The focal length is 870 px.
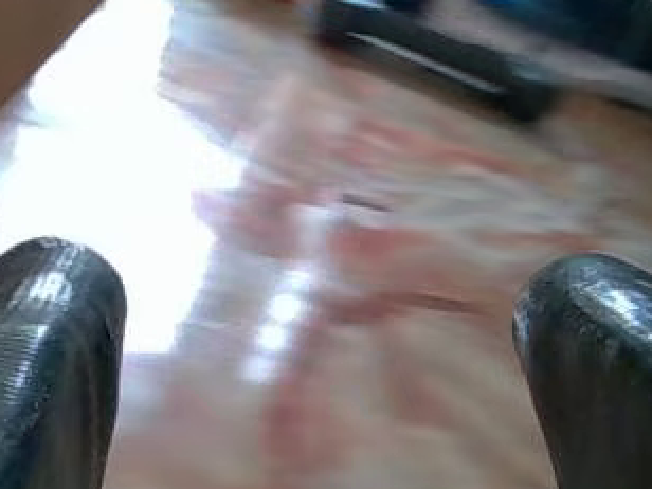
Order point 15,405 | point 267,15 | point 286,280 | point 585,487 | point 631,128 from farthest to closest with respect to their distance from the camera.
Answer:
point 631,128
point 267,15
point 286,280
point 585,487
point 15,405

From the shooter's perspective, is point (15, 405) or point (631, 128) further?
point (631, 128)

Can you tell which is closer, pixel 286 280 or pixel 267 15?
pixel 286 280

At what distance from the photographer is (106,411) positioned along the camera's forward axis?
0.09 m

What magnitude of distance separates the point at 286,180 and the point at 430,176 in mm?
110

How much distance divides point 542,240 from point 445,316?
139mm

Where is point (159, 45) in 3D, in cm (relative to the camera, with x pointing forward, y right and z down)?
(50.3, -9.8, -11.8)

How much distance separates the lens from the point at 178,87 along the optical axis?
458mm

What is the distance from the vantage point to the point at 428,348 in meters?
0.33

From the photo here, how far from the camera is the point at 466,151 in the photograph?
0.56 m

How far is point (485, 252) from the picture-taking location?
429mm

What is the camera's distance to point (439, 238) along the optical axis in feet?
1.39

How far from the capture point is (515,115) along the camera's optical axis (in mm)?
675

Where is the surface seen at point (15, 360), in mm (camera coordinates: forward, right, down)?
(71, -26, 10)

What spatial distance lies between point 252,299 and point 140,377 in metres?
0.07

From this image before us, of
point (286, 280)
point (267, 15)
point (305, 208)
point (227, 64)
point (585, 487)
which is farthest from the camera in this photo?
point (267, 15)

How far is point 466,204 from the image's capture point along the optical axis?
475 mm

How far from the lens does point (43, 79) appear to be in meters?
0.40

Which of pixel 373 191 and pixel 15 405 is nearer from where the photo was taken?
pixel 15 405

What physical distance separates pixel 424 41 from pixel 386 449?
45.4 centimetres

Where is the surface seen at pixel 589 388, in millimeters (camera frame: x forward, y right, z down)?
(89, 26, 15)

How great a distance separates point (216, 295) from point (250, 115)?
183 mm
